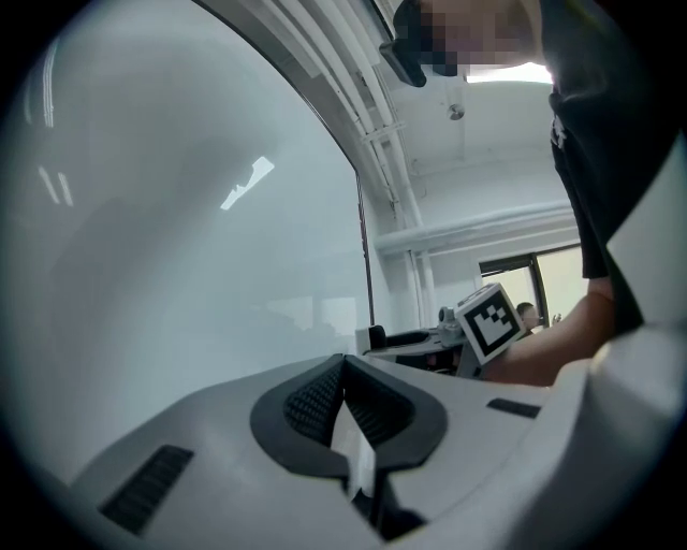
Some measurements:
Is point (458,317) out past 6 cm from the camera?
yes

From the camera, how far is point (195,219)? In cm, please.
9.6 cm

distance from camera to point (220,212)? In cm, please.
11.6 cm

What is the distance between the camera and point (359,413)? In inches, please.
3.2 in

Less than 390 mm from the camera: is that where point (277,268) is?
yes

